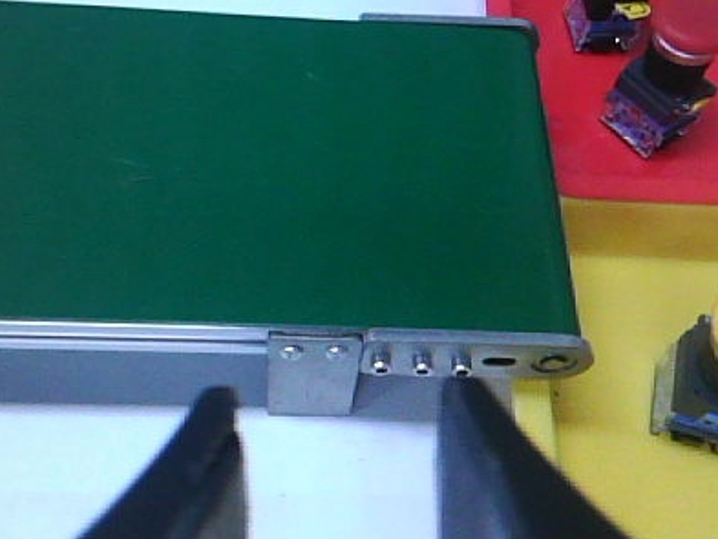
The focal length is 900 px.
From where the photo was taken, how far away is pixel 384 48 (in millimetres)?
381

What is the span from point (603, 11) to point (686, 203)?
121mm

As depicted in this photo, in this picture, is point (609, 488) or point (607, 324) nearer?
point (609, 488)

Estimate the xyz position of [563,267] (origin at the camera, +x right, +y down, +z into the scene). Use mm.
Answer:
(76, -1, 336)

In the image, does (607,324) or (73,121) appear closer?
(73,121)

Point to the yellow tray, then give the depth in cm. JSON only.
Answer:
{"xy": [673, 519], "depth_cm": 35.9}

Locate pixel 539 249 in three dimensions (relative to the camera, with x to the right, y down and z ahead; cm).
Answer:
(6.7, -0.8, 33.6)

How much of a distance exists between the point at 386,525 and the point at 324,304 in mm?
93

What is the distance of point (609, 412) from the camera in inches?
14.97

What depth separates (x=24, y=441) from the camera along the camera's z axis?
357 mm

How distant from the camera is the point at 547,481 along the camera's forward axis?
0.089m

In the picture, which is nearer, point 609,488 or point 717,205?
point 609,488

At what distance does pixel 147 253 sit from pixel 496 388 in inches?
5.72

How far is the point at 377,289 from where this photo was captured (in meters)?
0.322

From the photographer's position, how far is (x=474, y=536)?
92 millimetres

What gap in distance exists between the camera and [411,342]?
1.025 feet

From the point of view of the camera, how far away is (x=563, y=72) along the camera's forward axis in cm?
47.8

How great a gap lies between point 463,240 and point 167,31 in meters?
0.155
